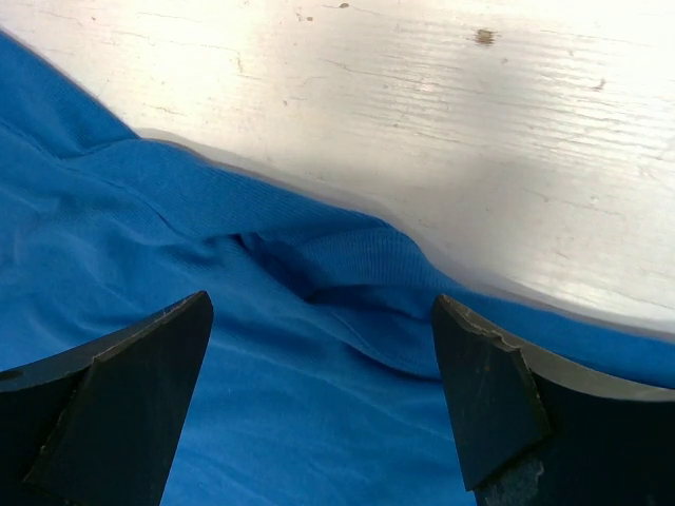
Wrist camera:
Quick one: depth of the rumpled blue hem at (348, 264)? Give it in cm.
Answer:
From the viewpoint of this photo, the rumpled blue hem at (348, 264) is 19 cm away.
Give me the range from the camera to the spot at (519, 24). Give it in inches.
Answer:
The spot at (519, 24) lies at roughly 6 in from the camera.
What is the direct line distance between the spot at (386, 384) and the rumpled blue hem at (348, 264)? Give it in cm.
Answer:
distance from the spot at (386, 384) to the rumpled blue hem at (348, 264) is roughly 6 cm
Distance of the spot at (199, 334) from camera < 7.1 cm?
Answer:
no
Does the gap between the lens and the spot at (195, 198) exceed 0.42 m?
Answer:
no
